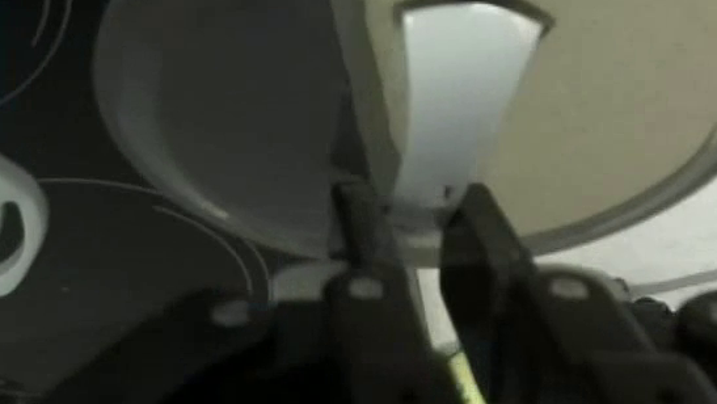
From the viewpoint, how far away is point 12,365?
18.31 inches

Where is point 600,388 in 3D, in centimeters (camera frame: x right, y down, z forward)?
(2.4, 1.9, 10.5)

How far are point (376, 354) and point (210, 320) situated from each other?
0.022 metres

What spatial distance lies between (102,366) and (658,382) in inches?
2.34

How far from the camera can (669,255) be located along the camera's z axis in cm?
46.6

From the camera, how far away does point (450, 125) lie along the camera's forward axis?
155 mm

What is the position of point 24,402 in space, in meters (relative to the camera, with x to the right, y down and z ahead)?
(-0.173, 0.104, 0.491)

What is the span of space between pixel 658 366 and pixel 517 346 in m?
0.028

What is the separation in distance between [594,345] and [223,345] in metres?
0.043

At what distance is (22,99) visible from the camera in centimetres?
31.5

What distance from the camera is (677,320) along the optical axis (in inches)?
5.09

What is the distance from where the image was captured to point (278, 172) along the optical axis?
0.175 m

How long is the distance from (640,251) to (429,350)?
37.0 centimetres

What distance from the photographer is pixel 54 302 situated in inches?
16.65

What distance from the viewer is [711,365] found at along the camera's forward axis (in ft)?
0.406

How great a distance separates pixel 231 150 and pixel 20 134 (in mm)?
187

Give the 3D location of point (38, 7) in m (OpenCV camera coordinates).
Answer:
(-0.099, -0.060, 0.284)

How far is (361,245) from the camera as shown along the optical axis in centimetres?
14.6
